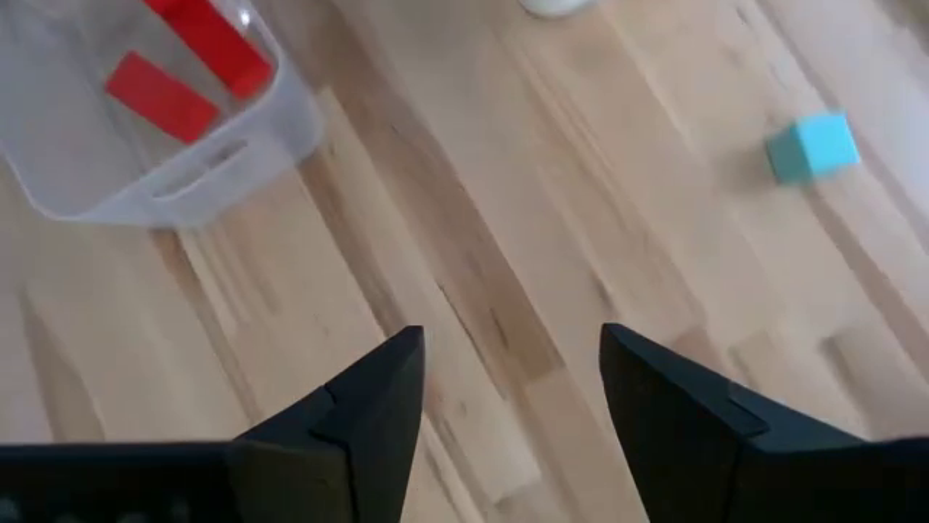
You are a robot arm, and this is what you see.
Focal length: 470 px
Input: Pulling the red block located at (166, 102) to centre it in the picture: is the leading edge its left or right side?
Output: right
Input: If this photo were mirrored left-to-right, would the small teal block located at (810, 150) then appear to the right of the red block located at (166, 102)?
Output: no
